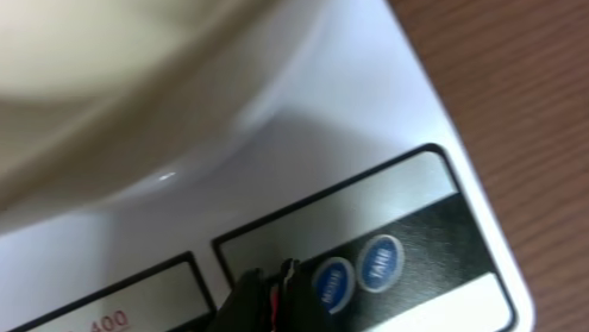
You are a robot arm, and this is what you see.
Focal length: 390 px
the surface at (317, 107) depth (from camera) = 4.2 inches
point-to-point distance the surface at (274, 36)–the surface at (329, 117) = 1.0 inches
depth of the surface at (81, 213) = 4.0 inches
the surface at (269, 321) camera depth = 3.6 inches
